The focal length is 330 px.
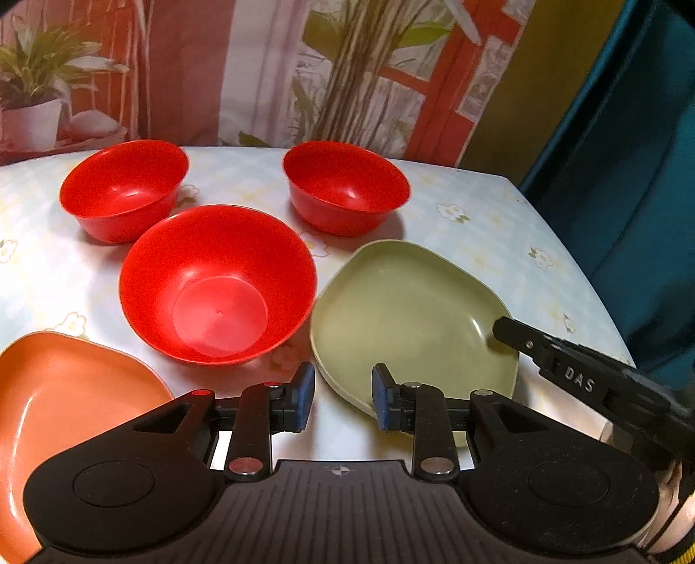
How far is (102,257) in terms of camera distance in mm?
217

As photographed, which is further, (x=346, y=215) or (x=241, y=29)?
(x=241, y=29)

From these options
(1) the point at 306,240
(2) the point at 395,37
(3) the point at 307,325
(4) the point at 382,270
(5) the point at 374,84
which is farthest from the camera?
(5) the point at 374,84

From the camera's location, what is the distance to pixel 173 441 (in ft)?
0.206

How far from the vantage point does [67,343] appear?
0.139 metres

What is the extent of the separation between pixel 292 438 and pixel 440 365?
0.377 ft

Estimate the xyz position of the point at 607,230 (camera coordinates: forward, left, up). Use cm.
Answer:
(36.4, -40.8, 9.7)

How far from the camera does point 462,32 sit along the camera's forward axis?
324 millimetres

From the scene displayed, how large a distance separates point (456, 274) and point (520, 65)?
42.7cm

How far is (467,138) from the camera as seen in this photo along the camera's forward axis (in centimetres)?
47.8

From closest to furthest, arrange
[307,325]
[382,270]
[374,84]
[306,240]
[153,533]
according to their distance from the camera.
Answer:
[153,533] < [307,325] < [382,270] < [306,240] < [374,84]

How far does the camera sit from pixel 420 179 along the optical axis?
424 millimetres

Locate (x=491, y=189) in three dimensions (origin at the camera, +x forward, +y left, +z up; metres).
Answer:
(0.472, -0.248, 0.170)

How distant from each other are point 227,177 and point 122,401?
25.4cm

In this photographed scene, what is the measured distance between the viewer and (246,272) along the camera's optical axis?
0.230 meters

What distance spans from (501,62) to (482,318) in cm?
41.9

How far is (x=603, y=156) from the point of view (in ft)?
1.232

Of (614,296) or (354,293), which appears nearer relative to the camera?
(354,293)

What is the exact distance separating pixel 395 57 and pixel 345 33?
0.077m

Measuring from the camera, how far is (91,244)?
22.1cm

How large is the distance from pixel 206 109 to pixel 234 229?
300mm

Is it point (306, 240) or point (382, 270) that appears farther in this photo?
point (306, 240)

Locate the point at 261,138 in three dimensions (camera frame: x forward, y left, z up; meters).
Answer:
(0.443, 0.119, 0.235)
